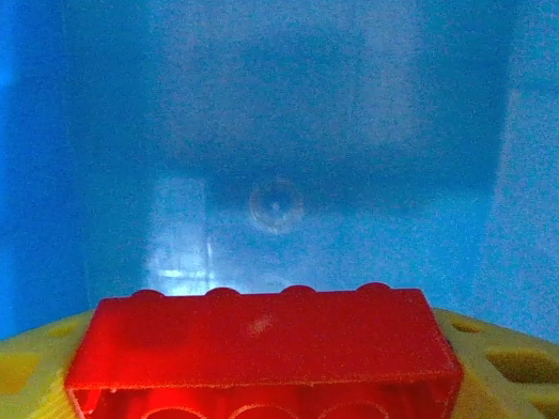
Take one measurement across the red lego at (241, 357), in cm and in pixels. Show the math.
Actual span ≈ 6.2 cm
Edges: (76, 357), (454, 357)
Span in pixels = 454 − 76 = 378 px
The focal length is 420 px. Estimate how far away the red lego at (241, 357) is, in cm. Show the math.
Depth = focal length × actual span ÷ span in pixels = 420 × 6.2 ÷ 378 = 6.9 cm
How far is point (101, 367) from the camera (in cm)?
6.8
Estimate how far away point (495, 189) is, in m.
0.126
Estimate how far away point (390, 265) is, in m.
0.135
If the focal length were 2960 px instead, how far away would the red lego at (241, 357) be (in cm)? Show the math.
Depth = focal length × actual span ÷ span in pixels = 2960 × 6.2 ÷ 378 = 48.6 cm
